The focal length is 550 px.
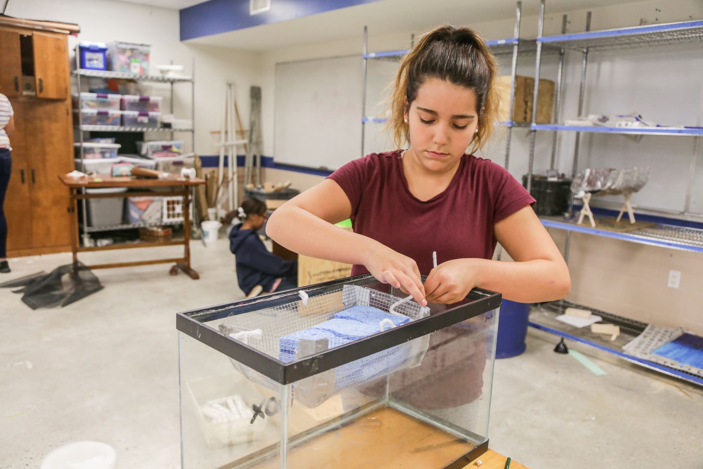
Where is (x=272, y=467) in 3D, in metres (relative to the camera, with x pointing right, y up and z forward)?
(-0.12, -0.35, 0.81)

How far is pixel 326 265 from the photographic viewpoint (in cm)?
364

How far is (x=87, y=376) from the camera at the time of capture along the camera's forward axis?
10.0 feet

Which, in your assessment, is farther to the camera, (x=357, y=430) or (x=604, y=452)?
(x=604, y=452)

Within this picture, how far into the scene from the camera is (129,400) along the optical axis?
2.81 metres

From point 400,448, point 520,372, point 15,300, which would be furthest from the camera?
point 15,300

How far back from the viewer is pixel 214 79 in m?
7.10

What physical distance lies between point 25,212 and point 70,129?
927mm

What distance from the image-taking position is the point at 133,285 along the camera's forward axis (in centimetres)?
472

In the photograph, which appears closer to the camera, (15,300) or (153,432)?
(153,432)

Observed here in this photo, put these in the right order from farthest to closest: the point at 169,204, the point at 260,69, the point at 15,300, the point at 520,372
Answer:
the point at 260,69
the point at 169,204
the point at 15,300
the point at 520,372

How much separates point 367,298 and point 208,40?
6271 millimetres

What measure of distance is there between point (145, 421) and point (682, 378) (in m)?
2.97

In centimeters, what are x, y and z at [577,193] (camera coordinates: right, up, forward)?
(154, 28, 372)

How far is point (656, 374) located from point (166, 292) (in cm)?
363

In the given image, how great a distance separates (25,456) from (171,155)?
443 centimetres

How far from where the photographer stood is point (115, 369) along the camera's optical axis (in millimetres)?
3158

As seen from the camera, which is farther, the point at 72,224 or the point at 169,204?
the point at 169,204

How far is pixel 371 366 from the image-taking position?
0.83m

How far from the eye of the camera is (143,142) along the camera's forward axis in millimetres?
6309

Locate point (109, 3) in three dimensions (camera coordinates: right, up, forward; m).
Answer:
(-2.69, 2.56, 6.09)

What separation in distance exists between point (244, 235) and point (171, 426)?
5.93 feet

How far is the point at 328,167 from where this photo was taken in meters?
6.39
